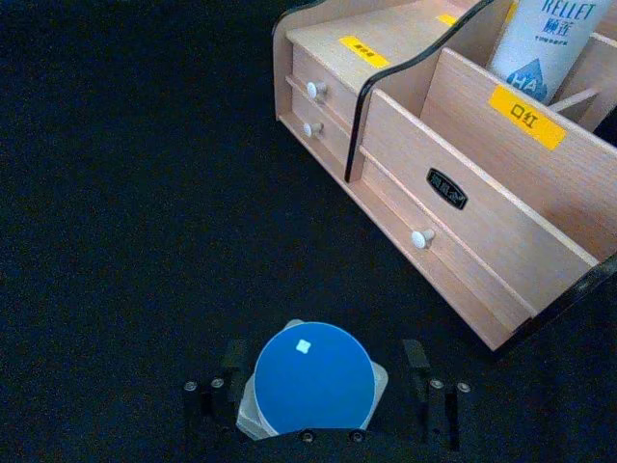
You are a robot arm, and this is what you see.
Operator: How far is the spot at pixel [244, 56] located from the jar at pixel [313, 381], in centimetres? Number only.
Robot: 39
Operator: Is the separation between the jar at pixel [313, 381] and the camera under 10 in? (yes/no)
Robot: yes
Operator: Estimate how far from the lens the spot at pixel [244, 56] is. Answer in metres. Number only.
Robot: 0.44
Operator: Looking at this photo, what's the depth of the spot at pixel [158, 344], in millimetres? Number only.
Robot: 226
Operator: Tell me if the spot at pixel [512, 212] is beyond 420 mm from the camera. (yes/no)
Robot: no
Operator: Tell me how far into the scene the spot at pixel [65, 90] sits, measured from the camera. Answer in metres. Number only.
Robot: 0.38
